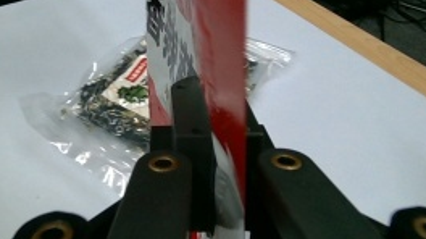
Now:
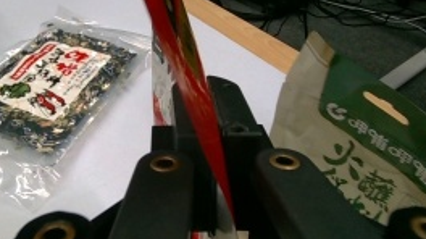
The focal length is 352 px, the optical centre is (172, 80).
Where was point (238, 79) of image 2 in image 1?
[374, 101]
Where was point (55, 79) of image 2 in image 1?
hidden
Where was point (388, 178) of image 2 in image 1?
out of view
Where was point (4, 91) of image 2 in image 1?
[122, 94]
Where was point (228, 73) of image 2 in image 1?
[361, 92]
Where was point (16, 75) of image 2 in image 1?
[132, 76]
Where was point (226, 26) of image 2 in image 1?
[345, 36]
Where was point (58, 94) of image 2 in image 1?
hidden
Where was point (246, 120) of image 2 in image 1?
on the gripper
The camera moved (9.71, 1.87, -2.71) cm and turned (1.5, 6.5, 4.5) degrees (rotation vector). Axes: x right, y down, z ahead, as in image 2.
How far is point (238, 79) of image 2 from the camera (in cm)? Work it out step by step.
In image 1: (374, 101)
Lens distortion: small
Without the rotation = (374, 101) rotated by (-1.5, -6.5, -4.5) degrees = (326, 95)
Parallax in x = 326 - 238 = 88 px
Pixels from centre = 326 - 172 = 154 px
Depth = (focal length × move right - pixels from centre × move ahead) / parallax = (352 × 9.71 - 154 × (-2.71)) / 88 = (3417.92 - (-417.34)) / 88 = 3835.26 / 88 = 43.6 cm
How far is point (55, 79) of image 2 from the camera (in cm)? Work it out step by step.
In image 1: hidden, so can't triangulate
Depth by eye ≈ 41.3 cm
